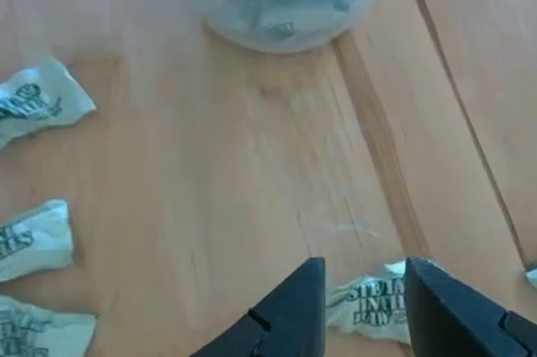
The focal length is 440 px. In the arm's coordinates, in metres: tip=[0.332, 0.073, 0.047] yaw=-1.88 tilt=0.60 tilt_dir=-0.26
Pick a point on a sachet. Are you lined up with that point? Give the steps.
Sachet: at (368, 301)
Where the gripper would land if lowered straight down: (367, 291)
Offset right in the picture: about 0.000 m
Offset up in the picture: about -0.003 m
Picture right, in the arm's axes = (cos(yaw), sin(yaw)) = (cos(-1.88), sin(-1.88)) = (-0.304, -0.953)
Picture up, in the arm's axes = (-sin(yaw), cos(yaw)) = (0.953, -0.304)
Move = offset right * picture right + offset up * picture up = 0.000 * (-0.304, -0.953) + (-0.003) * (0.953, -0.304) = (-0.003, 0.001) m
New position = tip + move = (0.332, 0.073) + (-0.003, 0.001) = (0.329, 0.074) m
Distance to move = sqrt((-0.003)^2 + 0.001^2) = 0.003 m
Lined up (within 0.02 m)? 0.003 < 0.02, so yes
